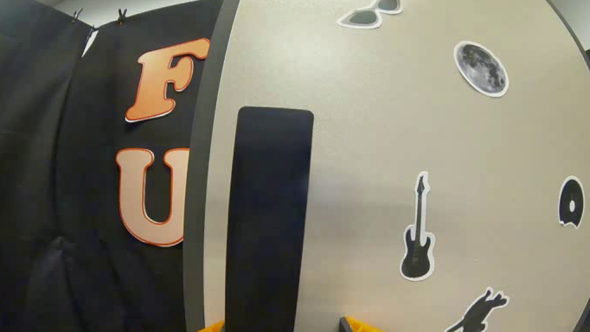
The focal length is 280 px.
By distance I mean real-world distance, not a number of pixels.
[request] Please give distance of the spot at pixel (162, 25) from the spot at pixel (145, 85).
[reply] Approx. 315 millimeters
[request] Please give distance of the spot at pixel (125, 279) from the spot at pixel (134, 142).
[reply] Approx. 543 millimeters
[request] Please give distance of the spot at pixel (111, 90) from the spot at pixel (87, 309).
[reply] Approx. 957 millimeters
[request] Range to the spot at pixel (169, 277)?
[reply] Approx. 762 millimeters
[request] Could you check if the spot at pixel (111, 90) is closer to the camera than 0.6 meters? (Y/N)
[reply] N
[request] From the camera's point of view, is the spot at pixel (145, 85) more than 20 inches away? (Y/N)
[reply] Y
